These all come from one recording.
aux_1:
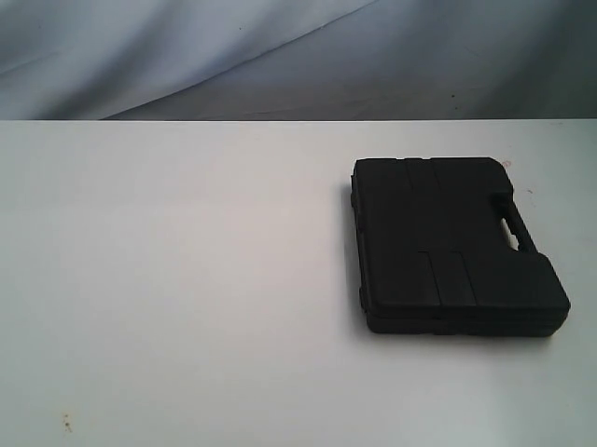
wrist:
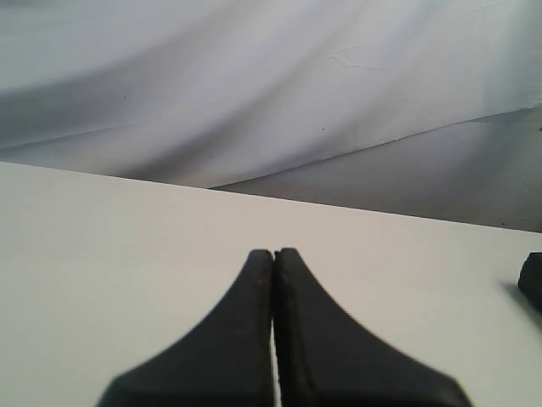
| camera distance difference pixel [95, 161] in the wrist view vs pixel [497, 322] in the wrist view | 15.8 inches |
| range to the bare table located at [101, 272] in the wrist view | 18.0 inches |
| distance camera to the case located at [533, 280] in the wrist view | 19.9 inches |
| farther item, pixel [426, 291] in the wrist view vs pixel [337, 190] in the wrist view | pixel [337, 190] in the wrist view |
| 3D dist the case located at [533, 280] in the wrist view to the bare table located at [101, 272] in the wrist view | 19.4 inches |
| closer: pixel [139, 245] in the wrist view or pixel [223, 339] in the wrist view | pixel [223, 339] in the wrist view |
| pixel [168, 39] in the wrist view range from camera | 31.1 inches |
